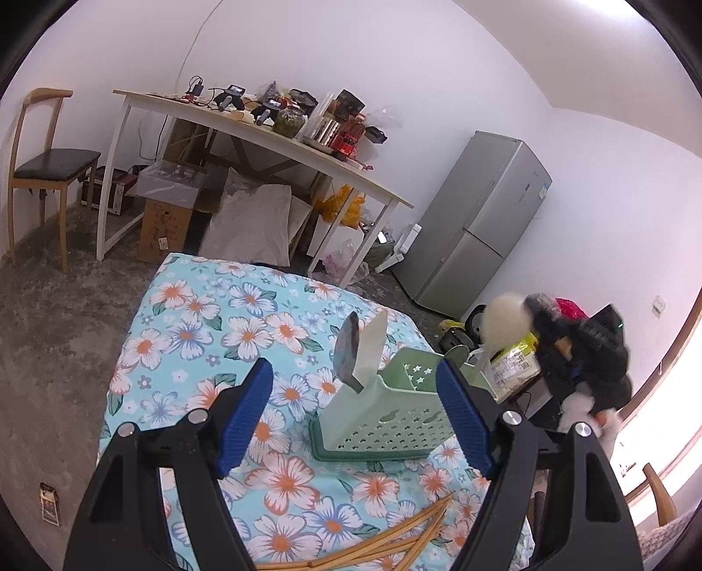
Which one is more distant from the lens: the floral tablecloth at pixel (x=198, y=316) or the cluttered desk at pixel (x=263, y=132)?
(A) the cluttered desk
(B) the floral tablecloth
(A) the cluttered desk
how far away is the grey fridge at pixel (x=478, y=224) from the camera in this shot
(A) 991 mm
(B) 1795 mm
(B) 1795 mm
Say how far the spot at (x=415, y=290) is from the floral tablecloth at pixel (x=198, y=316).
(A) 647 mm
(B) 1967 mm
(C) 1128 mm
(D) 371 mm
(B) 1967 mm
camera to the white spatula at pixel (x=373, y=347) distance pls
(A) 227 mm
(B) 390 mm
(A) 227 mm
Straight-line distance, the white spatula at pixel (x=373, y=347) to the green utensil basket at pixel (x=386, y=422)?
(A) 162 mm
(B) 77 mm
(B) 77 mm
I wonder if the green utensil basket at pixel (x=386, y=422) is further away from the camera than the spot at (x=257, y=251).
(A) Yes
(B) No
(B) No
